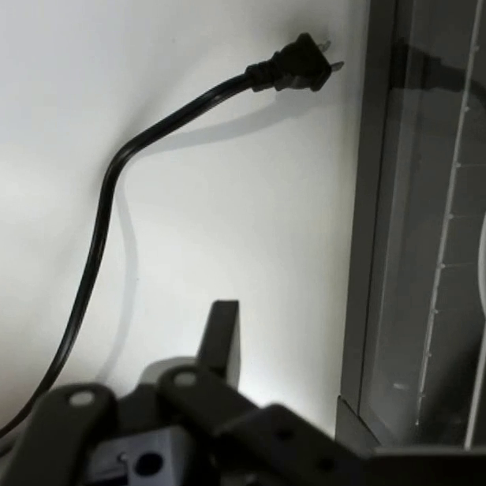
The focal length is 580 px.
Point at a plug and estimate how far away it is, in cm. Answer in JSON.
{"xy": [296, 69], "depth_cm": 27.5}
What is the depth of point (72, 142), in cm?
28.1
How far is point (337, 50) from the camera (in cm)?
30.0
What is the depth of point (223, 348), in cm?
13.0
